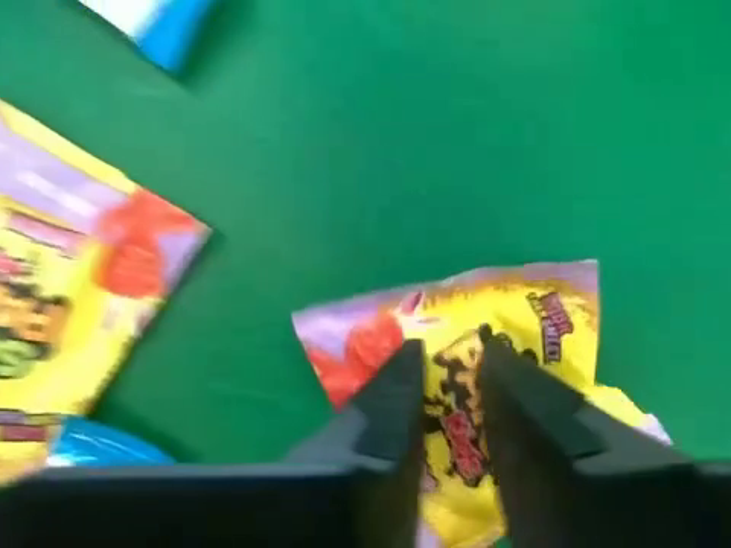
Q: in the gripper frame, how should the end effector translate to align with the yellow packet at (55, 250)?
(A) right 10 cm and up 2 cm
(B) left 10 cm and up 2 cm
(B)
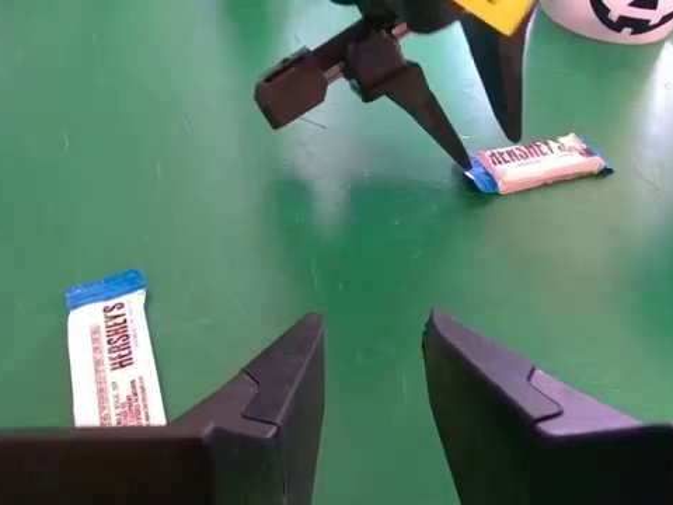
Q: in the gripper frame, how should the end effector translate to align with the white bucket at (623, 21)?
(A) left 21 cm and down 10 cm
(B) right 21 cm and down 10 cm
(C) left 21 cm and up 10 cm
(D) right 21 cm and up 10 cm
(D)
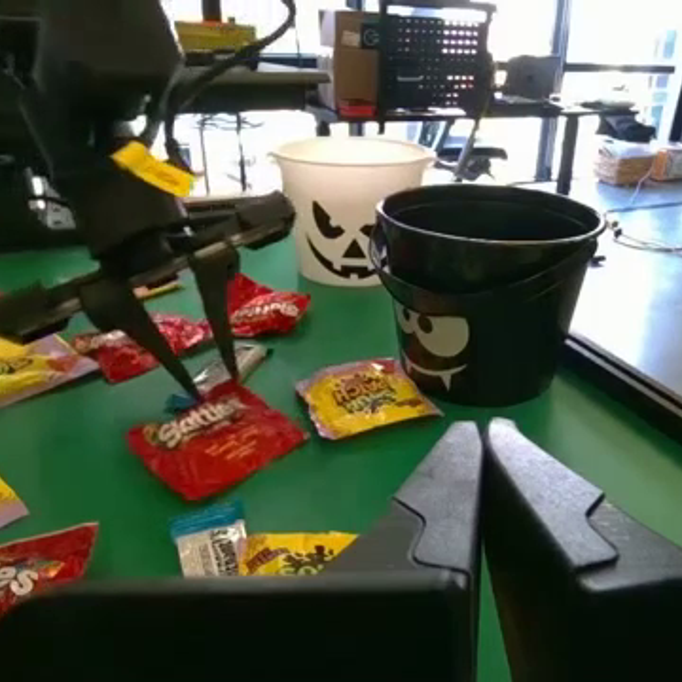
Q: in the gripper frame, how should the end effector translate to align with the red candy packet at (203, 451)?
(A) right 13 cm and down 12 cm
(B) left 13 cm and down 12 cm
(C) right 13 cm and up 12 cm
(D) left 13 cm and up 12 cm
(B)
